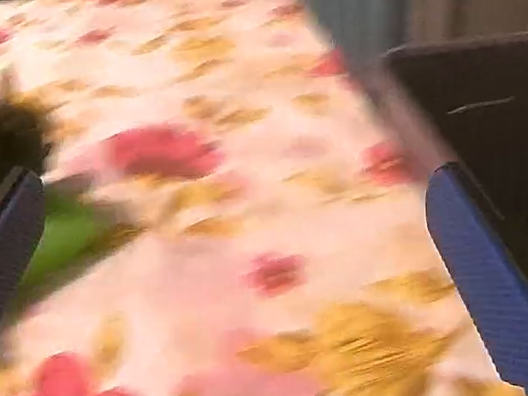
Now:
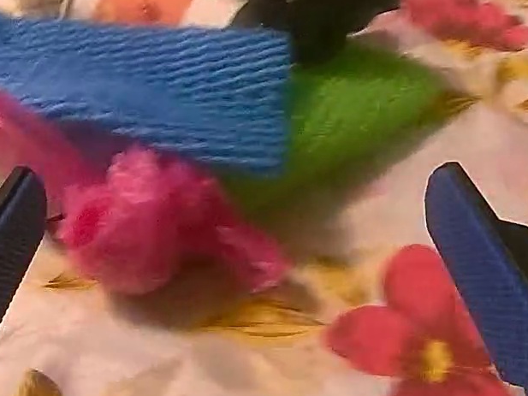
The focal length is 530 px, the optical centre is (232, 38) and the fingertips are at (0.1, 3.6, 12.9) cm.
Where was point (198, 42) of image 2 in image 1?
out of view
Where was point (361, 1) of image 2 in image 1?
[17, 163]
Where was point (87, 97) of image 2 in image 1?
out of view
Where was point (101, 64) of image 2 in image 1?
out of view
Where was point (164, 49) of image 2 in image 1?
out of view
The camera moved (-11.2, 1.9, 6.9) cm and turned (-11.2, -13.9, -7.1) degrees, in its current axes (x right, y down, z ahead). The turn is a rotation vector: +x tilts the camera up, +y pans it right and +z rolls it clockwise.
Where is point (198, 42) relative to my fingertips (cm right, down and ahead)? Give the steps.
In image 1: out of view, so can't triangulate
Estimated depth ≈ 22.1 cm
Right of the camera = (x - centre x) * depth / focal length = (198 - 232) * 22.1 / 530 = -1.4 cm
Down from the camera = (y - centre y) * depth / focal length = (42 - 38) * 22.1 / 530 = 0.2 cm
From the fingertips = (right, down, depth) - fingertips = (-1.4, 0.2, 22.1) - (0.1, 3.6, 12.9) = (-1.5, -3.4, 9.2) cm
Would closing now pinch that exact spot? no
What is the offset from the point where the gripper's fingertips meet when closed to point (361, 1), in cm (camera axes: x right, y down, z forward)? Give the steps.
In image 1: (17, 163)
Lens distortion: too large to triangulate
Estimated depth ≈ 23.6 cm
Right of the camera ≈ 5.9 cm
Down from the camera ≈ -1.7 cm
From the fingertips = (right, down, depth) - fingertips = (5.9, -1.7, 23.6) - (0.1, 3.6, 12.9) = (5.8, -5.3, 10.7) cm
Would closing now pinch that exact spot? no
